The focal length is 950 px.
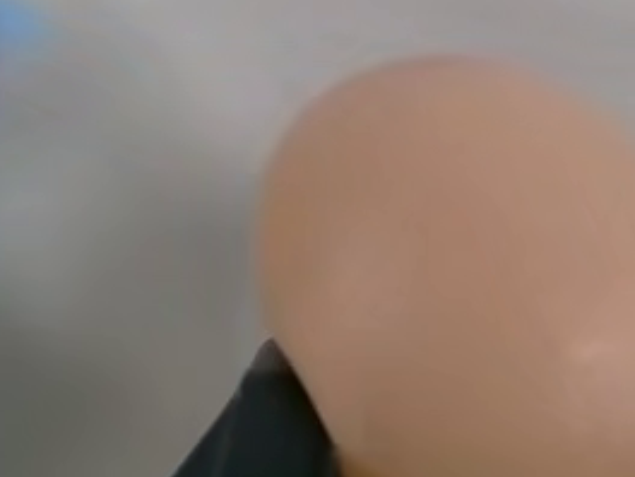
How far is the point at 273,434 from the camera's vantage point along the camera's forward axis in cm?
6.9

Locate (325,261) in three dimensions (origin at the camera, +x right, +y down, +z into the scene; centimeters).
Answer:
(0.1, 0.2, 7.4)

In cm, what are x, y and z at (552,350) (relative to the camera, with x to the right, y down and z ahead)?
(1.6, 0.8, 6.4)

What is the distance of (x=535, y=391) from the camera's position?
64mm

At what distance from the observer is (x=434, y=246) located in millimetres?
69

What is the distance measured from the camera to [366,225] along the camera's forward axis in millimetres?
73

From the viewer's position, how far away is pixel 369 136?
0.079m

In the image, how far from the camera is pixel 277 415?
2.80 inches

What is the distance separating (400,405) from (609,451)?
0.59 inches

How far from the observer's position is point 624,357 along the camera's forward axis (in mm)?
65

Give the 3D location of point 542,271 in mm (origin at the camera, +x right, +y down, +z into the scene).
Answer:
(16, 2, 67)

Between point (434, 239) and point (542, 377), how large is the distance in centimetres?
1.3

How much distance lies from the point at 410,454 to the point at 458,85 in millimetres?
33

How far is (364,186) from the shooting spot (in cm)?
7.5

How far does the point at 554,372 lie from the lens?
0.064 metres
